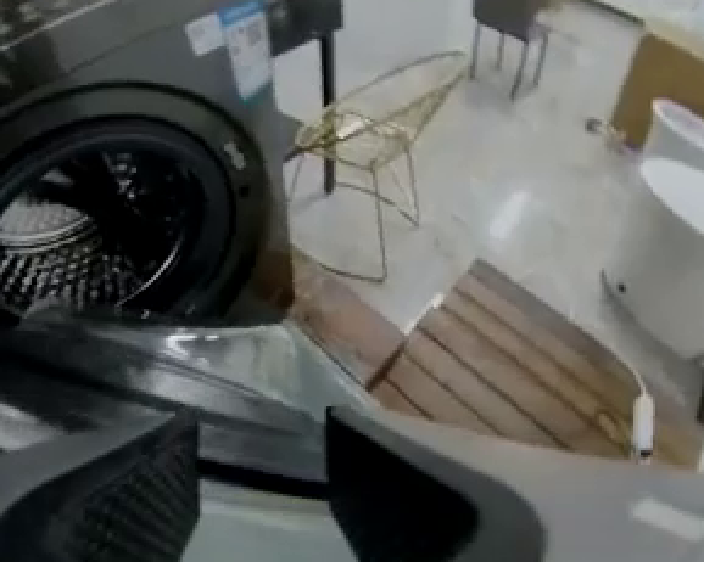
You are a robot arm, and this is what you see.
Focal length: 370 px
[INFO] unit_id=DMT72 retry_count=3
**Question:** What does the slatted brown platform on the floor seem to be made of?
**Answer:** It seems to be made of wood.

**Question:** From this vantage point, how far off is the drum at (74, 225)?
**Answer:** 28 inches.

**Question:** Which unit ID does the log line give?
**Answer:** DMT72

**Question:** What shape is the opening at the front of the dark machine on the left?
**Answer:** The opening is round.

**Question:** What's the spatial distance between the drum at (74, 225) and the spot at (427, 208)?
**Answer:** That's roughly 52 inches.

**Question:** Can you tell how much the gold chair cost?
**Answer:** No, I can't tell the chair's price from what I see.

